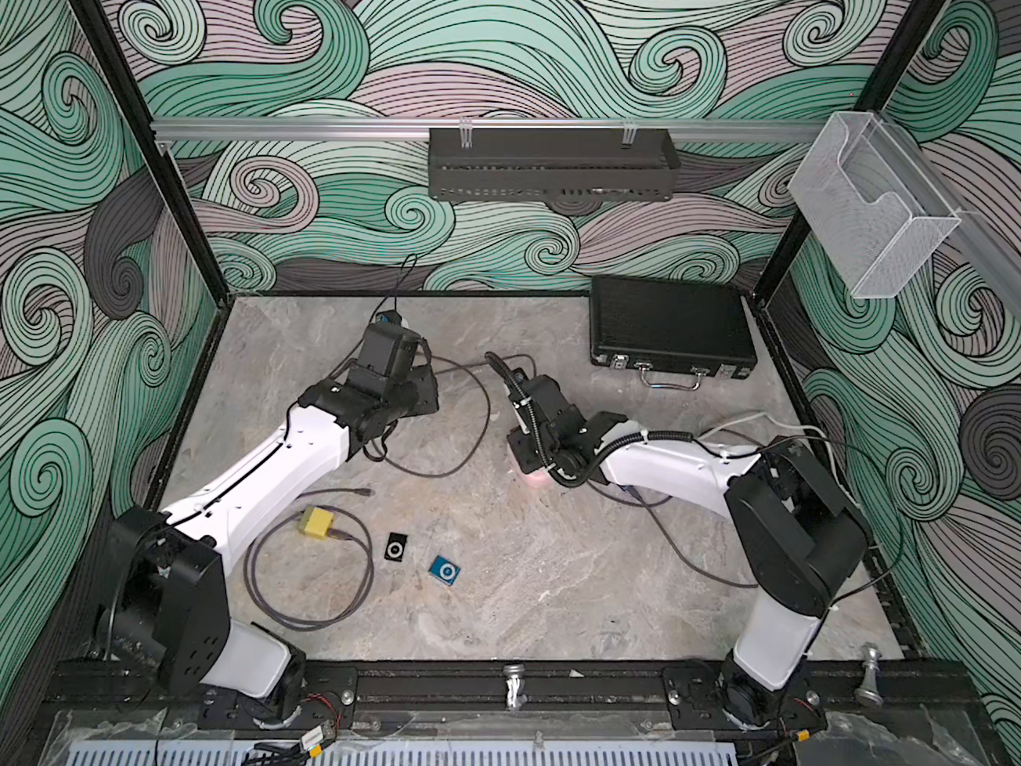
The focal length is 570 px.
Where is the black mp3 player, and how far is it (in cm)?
(396, 543), 87.5 cm
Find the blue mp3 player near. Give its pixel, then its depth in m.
(445, 569), 0.852 m
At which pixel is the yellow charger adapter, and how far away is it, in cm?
(319, 520), 89.1 cm
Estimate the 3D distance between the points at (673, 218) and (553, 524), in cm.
64.6
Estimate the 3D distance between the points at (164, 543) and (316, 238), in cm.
79.7
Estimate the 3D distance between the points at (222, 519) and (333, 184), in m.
0.761
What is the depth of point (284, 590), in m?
0.844
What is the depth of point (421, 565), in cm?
86.4
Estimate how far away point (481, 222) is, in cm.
114.3
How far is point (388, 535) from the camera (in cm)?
88.8
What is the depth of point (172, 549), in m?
0.455
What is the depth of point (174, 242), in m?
1.099
